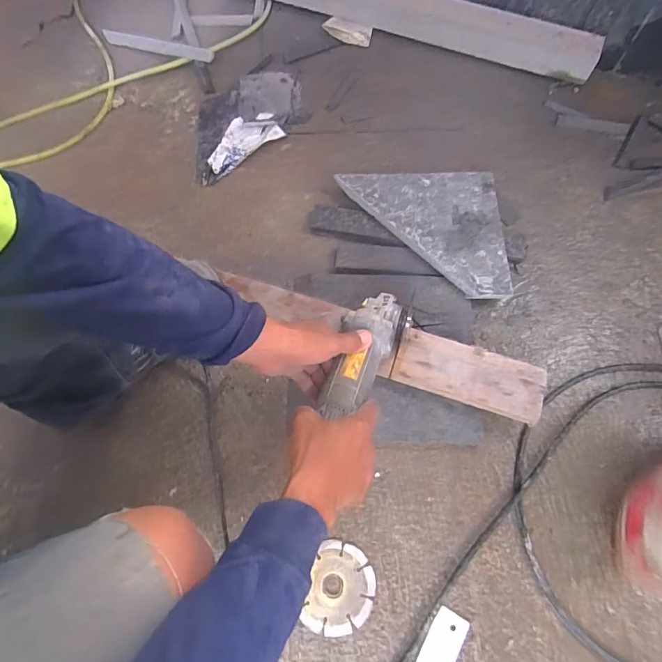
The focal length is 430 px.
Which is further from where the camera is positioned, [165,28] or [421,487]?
[165,28]

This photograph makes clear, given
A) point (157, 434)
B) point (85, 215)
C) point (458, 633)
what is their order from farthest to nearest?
point (157, 434) → point (458, 633) → point (85, 215)

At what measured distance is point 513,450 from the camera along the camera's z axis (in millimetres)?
618

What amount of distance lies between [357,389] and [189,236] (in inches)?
17.08

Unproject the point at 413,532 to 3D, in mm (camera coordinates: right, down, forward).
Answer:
(111, 271, 581)

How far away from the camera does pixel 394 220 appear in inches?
27.99

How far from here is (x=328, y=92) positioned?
2.766 ft

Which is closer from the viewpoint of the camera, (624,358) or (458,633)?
(458,633)

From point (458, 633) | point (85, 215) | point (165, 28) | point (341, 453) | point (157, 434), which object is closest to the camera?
point (85, 215)

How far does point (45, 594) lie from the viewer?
0.308m

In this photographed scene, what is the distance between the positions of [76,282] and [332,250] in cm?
46.0

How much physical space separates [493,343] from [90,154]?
77.9 cm

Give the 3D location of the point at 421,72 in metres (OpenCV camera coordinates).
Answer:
(0.180, -0.512, 0.857)

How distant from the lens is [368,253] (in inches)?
27.98

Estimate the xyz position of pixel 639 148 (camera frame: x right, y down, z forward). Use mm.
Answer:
(574, -340, 804)

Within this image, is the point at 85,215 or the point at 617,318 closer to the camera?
the point at 85,215

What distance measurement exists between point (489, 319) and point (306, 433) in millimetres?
395

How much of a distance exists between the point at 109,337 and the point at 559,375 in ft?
2.006

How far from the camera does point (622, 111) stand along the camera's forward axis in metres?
0.837

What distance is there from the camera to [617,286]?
71.2cm

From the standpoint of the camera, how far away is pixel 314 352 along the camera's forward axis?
1.600ft

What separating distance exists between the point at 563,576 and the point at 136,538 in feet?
1.746

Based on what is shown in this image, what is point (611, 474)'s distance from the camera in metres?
0.610
